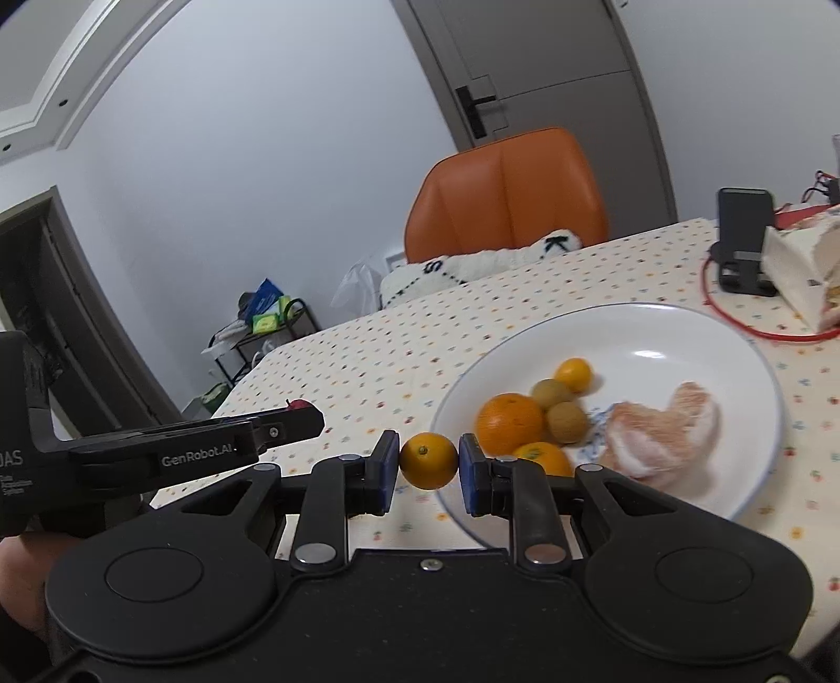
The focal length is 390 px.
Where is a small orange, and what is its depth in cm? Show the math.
Pixel: (428, 458)
Endpoints: (428, 432), (428, 490)
Apparent size = 490 - 432 = 58 px
Actual size ≈ 2.0 cm
Distance from the camera = focal length * actual size / apparent size = 390 * 2.0 / 58 = 13.4 cm
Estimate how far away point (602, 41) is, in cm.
114.4
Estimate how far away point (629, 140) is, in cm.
136.0
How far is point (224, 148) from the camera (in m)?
1.605
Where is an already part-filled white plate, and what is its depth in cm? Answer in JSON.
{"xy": [655, 326], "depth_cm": 24.3}
